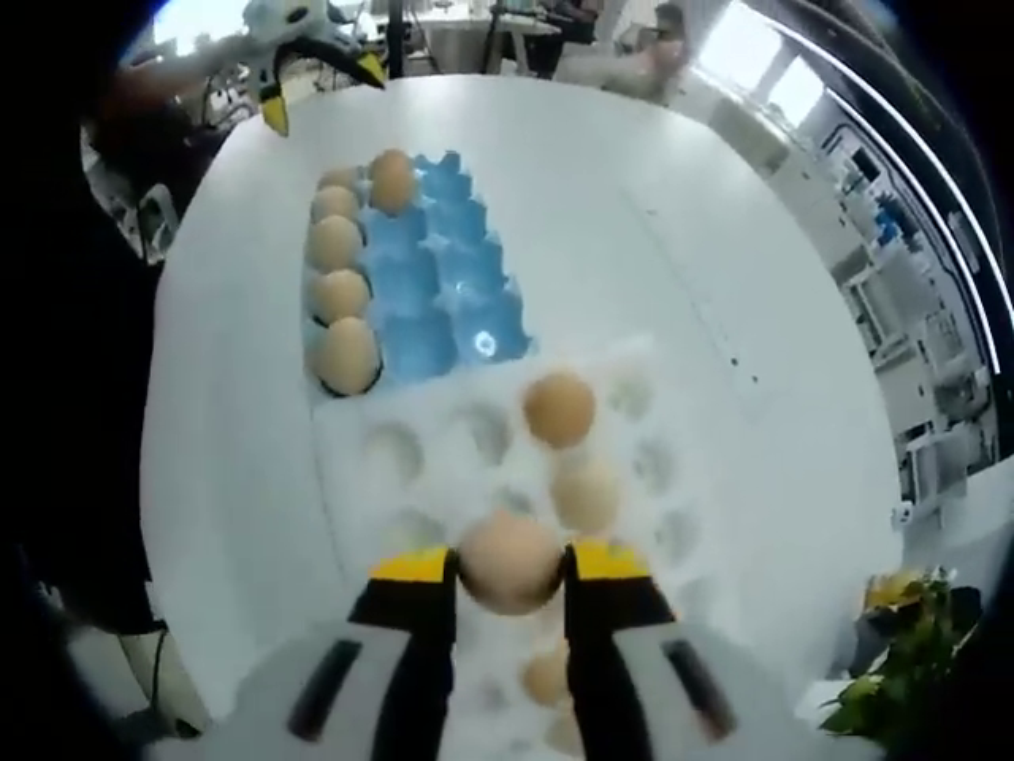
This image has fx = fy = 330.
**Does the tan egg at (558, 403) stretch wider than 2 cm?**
Yes

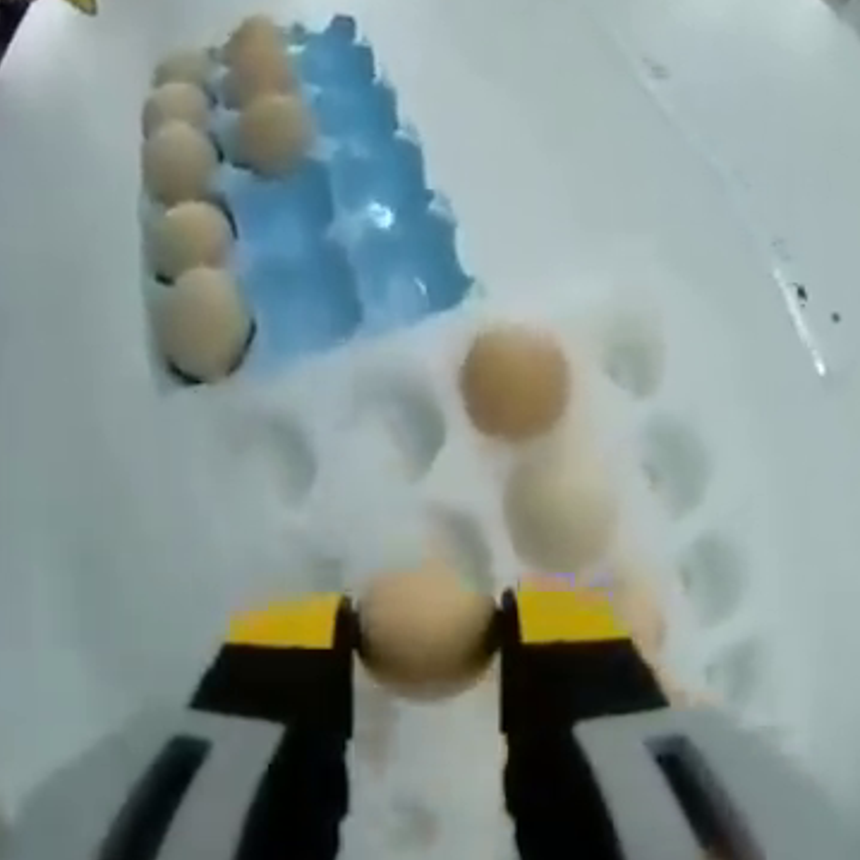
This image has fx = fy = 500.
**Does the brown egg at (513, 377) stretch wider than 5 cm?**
No

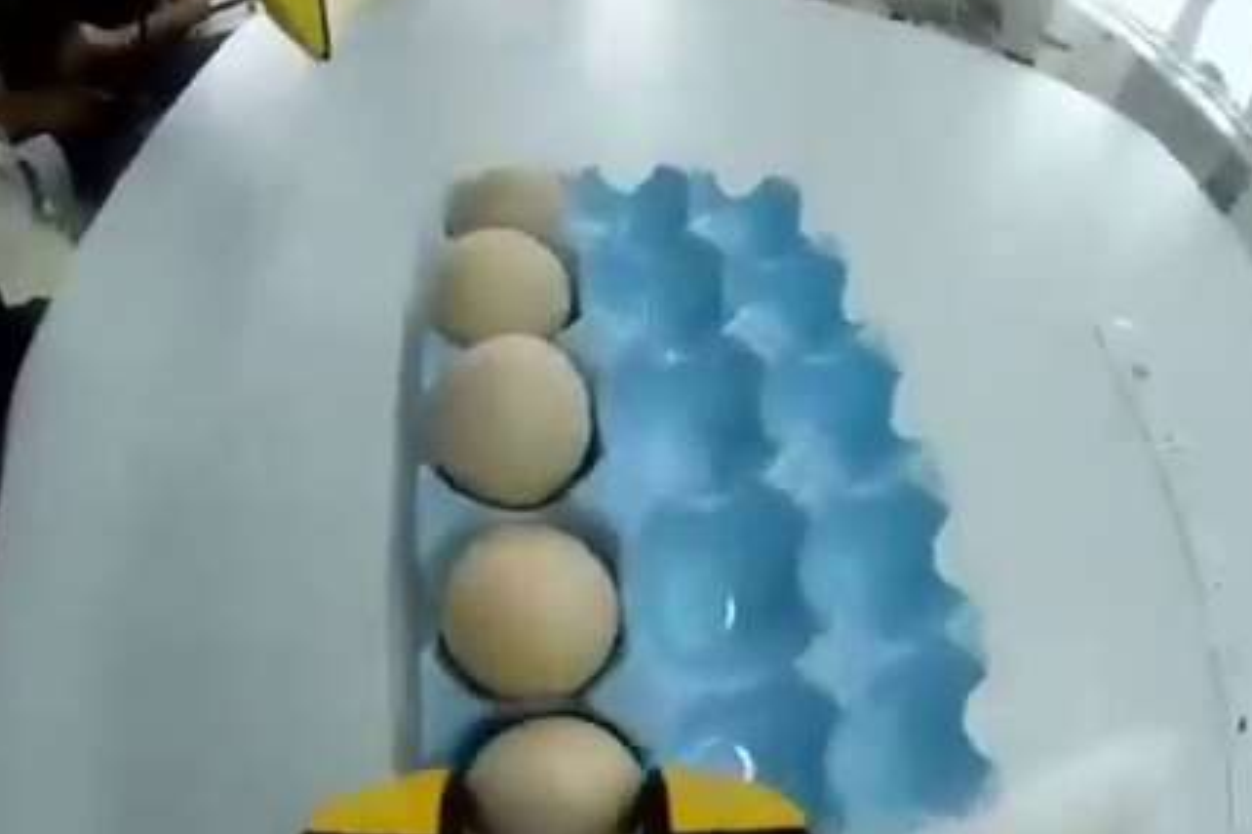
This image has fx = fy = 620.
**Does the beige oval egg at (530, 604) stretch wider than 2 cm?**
Yes

